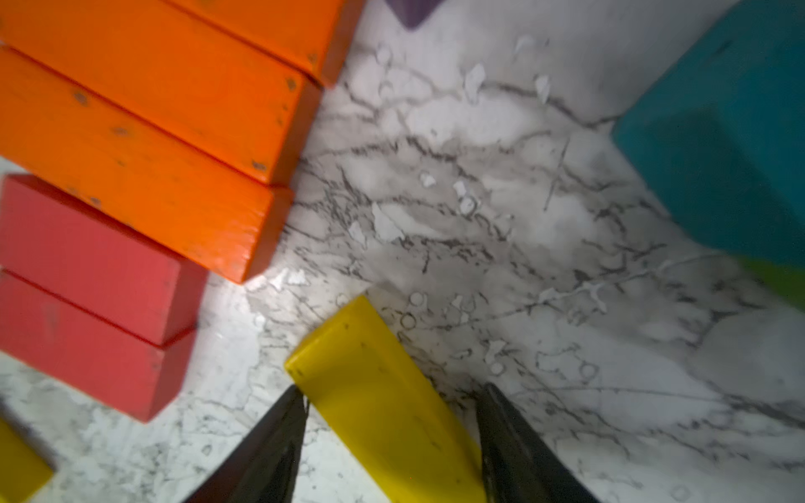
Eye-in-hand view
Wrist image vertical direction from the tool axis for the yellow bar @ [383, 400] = up
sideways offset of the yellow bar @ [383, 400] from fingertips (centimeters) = 0.4 left
